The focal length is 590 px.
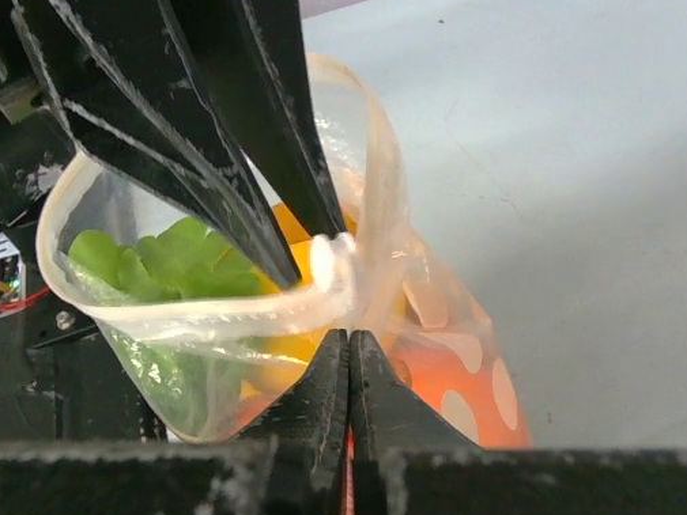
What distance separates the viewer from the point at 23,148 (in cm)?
40.9

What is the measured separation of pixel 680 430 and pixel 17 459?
1.332 ft

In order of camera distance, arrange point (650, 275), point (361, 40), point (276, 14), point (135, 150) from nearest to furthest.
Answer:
point (276, 14) → point (135, 150) → point (650, 275) → point (361, 40)

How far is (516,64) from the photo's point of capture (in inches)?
23.94

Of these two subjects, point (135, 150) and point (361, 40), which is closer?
point (135, 150)

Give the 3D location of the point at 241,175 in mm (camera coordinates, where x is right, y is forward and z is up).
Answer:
(-26, 149, 20)

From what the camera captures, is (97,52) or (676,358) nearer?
(97,52)

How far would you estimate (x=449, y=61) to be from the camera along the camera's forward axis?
2.051 feet

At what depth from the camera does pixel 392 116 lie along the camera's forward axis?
58.2cm

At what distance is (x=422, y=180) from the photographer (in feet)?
1.70

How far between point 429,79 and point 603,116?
17.6 centimetres

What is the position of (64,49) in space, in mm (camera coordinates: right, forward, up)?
(-68, 144, 51)

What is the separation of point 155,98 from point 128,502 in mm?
114

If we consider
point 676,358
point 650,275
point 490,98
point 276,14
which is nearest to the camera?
point 276,14

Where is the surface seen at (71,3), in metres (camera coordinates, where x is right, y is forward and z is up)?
(-0.052, 0.113, 0.048)

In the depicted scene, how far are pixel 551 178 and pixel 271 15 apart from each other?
410 millimetres

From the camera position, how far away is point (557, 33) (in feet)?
2.08

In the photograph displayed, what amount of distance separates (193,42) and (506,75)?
0.51 metres

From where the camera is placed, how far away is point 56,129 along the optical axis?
436 millimetres

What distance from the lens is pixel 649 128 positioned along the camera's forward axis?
52.5 cm

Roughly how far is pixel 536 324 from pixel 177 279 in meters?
0.28

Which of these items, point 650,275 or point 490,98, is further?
point 490,98

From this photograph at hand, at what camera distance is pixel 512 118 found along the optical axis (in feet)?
1.82
